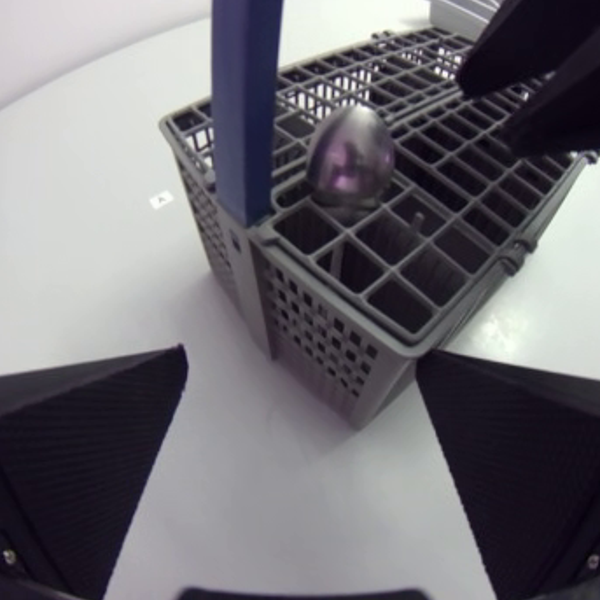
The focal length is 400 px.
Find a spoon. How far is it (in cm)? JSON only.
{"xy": [348, 151], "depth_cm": 11.5}
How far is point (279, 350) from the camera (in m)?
0.206
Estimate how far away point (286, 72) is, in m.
0.184
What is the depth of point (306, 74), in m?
0.186
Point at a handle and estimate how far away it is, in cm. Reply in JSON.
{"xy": [249, 81], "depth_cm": 8.9}
